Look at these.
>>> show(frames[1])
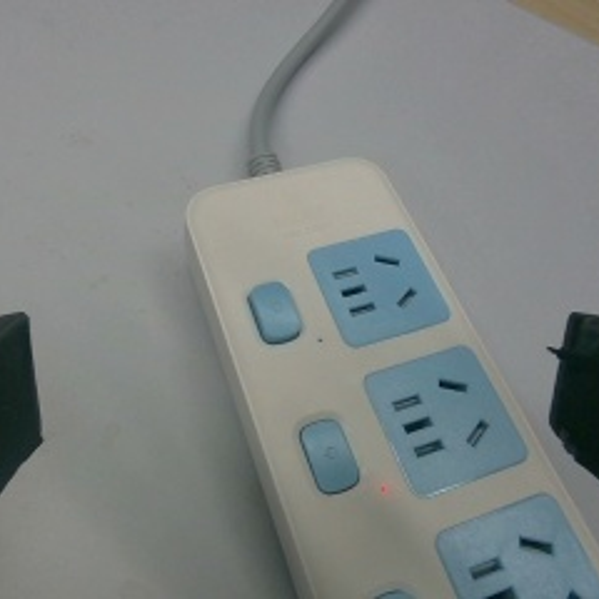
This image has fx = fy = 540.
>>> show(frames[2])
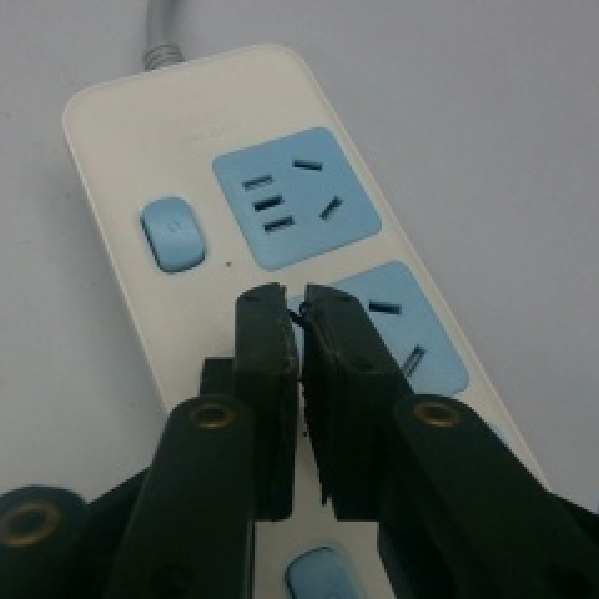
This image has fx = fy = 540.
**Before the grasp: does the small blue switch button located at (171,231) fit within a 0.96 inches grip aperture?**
Yes

